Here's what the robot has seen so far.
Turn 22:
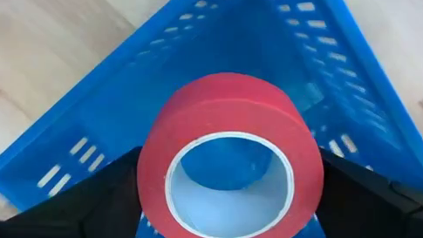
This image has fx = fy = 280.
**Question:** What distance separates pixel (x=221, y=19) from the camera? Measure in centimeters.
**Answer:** 14.2

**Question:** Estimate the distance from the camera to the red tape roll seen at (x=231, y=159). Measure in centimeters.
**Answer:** 18.4

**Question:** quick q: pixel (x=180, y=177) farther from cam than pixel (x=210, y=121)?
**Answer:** Yes.

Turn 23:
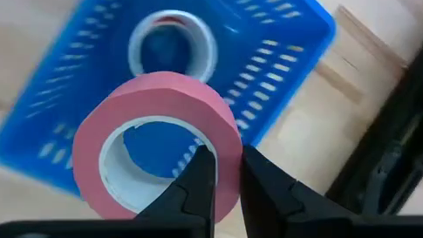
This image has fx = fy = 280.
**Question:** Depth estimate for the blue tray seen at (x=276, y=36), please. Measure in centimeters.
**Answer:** 20.4

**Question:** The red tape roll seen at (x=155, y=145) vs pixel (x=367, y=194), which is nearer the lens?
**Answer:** red tape roll seen at (x=155, y=145)

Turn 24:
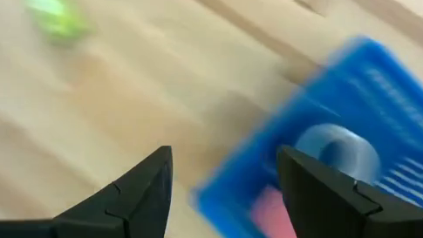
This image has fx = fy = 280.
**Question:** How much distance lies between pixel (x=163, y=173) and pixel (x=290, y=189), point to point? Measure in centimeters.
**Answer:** 4.2

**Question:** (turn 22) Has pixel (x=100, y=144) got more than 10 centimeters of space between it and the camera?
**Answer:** Yes.

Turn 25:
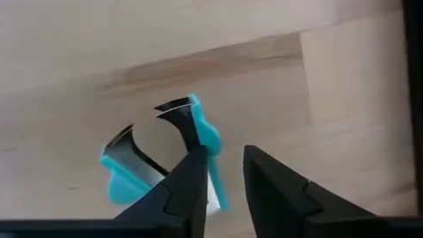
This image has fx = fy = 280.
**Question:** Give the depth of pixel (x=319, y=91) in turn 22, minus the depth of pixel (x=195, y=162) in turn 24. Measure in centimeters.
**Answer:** -8.8

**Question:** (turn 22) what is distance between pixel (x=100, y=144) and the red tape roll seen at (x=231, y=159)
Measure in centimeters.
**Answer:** 8.4

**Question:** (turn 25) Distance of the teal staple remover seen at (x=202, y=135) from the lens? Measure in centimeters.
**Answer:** 11.4

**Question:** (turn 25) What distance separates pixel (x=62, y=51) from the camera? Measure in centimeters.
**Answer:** 11.8

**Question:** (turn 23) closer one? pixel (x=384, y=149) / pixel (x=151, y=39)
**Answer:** pixel (x=151, y=39)

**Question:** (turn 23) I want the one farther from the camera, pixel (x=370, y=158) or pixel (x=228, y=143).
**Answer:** pixel (x=370, y=158)

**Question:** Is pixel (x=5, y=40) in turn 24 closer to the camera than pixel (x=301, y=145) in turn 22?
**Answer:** No.

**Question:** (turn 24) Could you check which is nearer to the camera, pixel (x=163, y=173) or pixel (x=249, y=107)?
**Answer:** pixel (x=163, y=173)

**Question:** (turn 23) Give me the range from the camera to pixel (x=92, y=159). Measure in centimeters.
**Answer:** 9.7

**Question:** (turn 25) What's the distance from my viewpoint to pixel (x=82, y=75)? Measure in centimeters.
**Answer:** 12.1

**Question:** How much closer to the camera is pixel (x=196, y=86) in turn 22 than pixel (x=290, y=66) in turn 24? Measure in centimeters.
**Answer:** 14.6

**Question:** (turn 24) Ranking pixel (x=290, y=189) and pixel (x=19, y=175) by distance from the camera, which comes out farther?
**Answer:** pixel (x=19, y=175)

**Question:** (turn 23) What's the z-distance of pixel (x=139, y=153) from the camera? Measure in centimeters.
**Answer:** 19.8

